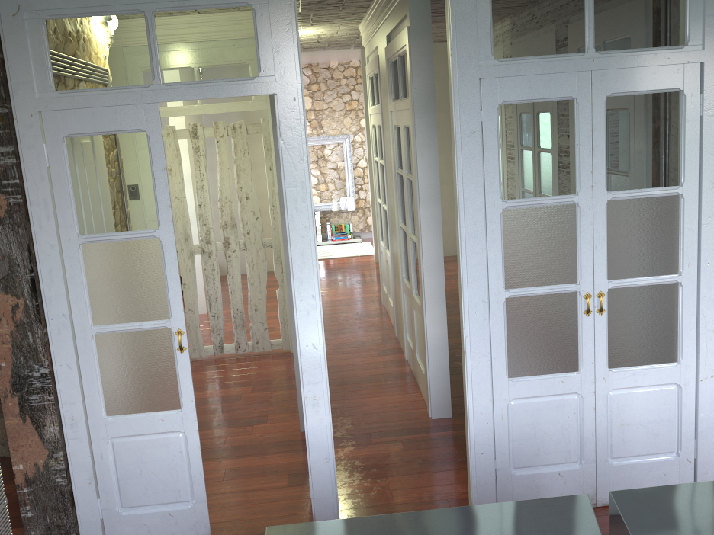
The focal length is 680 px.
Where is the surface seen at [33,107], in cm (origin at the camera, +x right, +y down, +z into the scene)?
(-141, -70, 290)

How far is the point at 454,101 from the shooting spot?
304 cm

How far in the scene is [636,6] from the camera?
302cm

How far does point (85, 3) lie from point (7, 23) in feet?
1.12

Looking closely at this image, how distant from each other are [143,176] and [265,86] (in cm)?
69

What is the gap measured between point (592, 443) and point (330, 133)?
28.2ft

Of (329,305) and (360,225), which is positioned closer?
(329,305)

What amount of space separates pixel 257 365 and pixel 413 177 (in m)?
2.42

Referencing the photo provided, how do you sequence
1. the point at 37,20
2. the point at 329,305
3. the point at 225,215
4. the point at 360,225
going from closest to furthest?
the point at 37,20 < the point at 225,215 < the point at 329,305 < the point at 360,225

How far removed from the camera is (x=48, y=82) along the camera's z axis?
2.89 m

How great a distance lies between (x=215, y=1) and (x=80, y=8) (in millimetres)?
576

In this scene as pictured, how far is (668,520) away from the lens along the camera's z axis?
2288mm

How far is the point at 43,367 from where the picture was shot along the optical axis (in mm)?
3174

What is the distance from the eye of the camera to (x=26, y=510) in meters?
3.32

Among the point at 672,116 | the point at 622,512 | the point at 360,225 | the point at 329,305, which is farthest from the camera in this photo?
the point at 360,225

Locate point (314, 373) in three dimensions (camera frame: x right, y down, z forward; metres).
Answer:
(-0.20, 0.51, 3.25)

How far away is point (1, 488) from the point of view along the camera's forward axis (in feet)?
6.05

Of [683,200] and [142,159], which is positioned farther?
[683,200]

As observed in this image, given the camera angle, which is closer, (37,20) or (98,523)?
(37,20)

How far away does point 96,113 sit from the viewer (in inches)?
115

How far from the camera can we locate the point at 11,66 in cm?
286

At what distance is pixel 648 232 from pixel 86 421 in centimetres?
283

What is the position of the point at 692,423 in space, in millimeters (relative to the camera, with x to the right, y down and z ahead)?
(1689, 784, 3463)
